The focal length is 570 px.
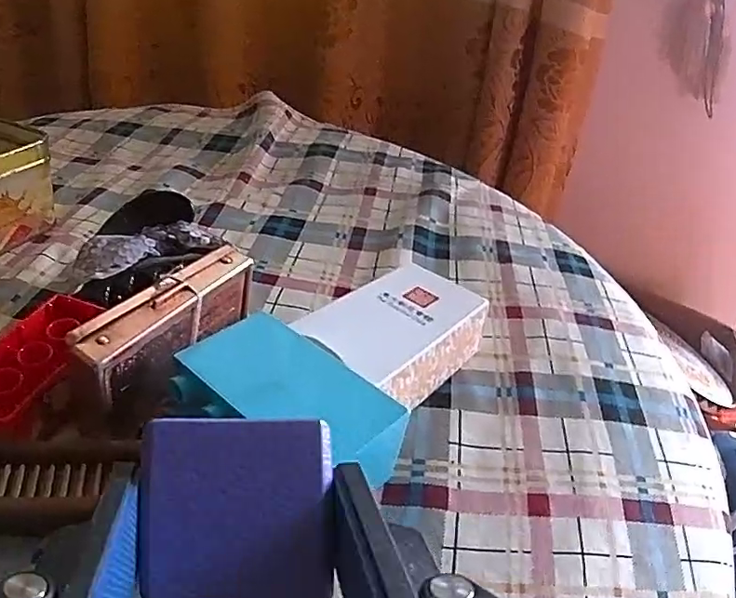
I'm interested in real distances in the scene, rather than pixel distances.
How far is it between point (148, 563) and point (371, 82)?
2.152ft

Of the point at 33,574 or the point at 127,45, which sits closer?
the point at 33,574

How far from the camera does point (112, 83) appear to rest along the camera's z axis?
0.65 m

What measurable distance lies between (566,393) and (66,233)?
0.26 metres

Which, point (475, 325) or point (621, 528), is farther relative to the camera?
point (475, 325)

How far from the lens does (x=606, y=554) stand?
15.2 cm

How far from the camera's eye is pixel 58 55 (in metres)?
0.63

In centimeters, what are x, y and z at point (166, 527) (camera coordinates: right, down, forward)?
(-3.7, 4.4, 9.8)

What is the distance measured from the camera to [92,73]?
0.64 metres

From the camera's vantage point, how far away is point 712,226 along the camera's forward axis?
80.7cm

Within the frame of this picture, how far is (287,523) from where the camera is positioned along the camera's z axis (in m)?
0.10

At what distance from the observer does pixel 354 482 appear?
0.11m

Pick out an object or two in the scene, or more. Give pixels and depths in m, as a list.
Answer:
- purple cube (236, 511): 0.102 m

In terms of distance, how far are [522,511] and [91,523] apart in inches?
5.07

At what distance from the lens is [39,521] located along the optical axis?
4.98 inches

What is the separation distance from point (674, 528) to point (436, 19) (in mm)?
603

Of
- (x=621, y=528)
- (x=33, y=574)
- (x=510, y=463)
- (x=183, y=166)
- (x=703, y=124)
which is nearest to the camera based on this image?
(x=33, y=574)

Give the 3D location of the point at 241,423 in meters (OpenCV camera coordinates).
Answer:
(-0.025, 0.025, 0.110)
